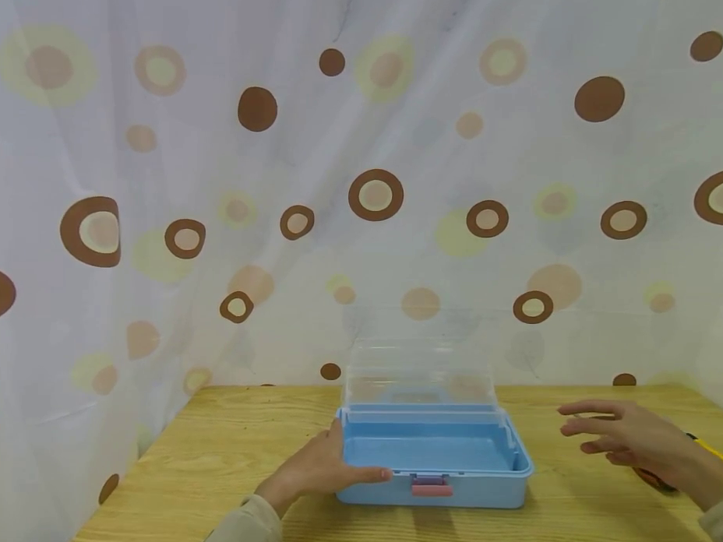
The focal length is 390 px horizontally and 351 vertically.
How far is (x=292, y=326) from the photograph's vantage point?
78.5 cm

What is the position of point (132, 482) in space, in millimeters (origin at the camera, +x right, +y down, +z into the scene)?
(-347, 355, 572)

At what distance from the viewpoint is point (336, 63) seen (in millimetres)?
632

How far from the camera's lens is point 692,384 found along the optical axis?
2.491 feet

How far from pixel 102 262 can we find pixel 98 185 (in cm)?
11.7

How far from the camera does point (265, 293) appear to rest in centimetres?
76.0

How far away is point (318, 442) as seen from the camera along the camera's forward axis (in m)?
0.50

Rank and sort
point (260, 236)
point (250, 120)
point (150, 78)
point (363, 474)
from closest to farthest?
point (363, 474) → point (150, 78) → point (250, 120) → point (260, 236)

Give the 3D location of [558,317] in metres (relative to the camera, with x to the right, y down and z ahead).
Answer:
(0.376, 0.099, 0.745)

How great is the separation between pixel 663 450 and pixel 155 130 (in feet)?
2.60

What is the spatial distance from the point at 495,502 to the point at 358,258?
1.532 ft

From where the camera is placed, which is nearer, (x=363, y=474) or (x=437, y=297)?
(x=363, y=474)

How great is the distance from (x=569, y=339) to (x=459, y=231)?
1.054 feet

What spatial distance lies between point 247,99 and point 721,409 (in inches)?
40.04

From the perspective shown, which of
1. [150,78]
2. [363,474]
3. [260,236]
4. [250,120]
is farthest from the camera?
[260,236]

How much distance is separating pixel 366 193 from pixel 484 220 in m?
0.22

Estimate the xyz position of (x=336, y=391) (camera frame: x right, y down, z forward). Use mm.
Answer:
(-52, 275, 790)

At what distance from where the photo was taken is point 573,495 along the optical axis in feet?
1.70

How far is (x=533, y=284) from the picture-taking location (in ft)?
2.40

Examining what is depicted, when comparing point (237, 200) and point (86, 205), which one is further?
point (237, 200)

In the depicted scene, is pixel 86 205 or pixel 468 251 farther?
pixel 468 251

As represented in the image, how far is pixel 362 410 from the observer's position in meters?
0.61

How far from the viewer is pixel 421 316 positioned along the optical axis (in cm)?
76.2
